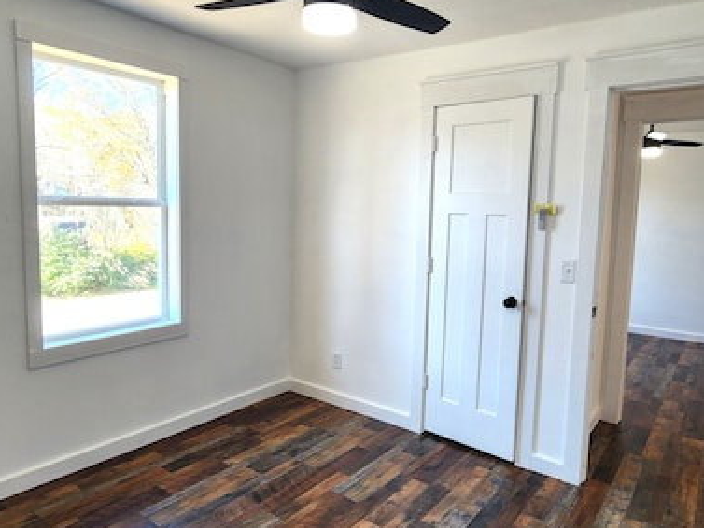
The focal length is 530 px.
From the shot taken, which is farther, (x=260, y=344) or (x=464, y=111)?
(x=260, y=344)

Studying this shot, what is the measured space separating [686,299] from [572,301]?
425 cm

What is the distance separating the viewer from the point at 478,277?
305 centimetres

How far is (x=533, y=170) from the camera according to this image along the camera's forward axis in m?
2.79

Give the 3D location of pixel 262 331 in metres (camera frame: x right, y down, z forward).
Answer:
(-0.64, 0.48, 3.84)

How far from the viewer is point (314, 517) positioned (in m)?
2.46

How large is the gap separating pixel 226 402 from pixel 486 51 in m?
2.75

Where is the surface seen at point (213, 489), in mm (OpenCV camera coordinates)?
(-690, 1136, 2694)

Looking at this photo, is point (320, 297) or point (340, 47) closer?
point (340, 47)

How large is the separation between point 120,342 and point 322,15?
2.12 m

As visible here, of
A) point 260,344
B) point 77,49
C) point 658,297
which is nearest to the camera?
point 77,49

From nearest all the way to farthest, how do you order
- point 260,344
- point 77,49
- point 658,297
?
point 77,49 < point 260,344 < point 658,297

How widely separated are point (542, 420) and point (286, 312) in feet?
6.54

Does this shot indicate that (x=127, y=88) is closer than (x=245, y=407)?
Yes

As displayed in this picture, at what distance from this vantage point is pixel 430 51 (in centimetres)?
318

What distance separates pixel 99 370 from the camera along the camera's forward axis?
9.63 ft

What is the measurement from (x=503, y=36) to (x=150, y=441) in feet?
10.1

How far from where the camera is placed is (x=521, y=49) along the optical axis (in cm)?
282

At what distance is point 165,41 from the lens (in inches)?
119

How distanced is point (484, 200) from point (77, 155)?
218cm

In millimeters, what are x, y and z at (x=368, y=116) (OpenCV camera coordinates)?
(116, -974, 3496)

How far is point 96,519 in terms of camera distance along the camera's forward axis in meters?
2.44

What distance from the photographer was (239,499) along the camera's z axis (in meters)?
2.61
